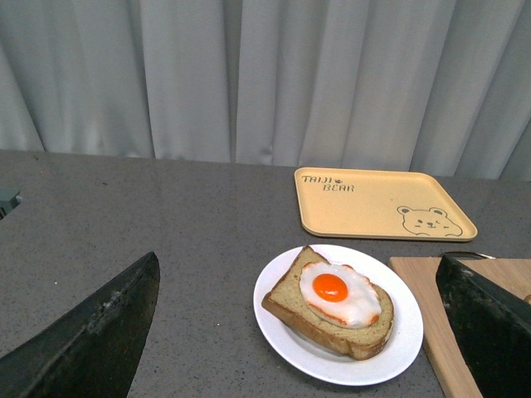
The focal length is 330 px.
> Project the fingertip-to-plate located at 319,362 vector onto the approach axis: how long is it in centimeters?
13.3 centimeters
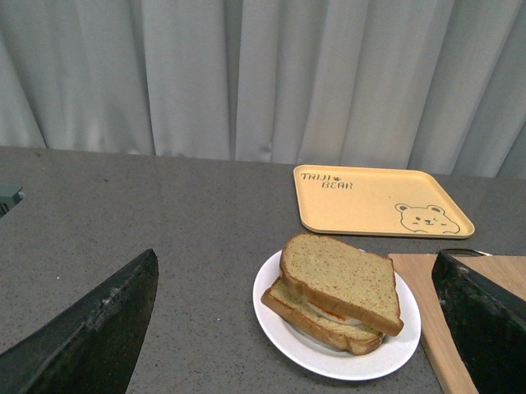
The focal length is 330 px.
> Project the fingertip-to-plate located at 315,356 vector onto the approach axis: how long is it in centimeters?
13.4 centimeters
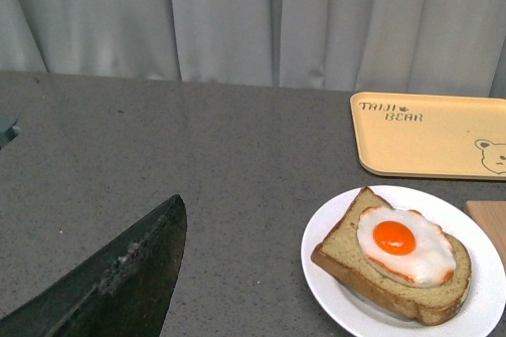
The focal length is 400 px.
> Project the fingertip-to-plate located at 367,321 vector onto the approach axis: how long is it in centimeters?
14.1 centimeters
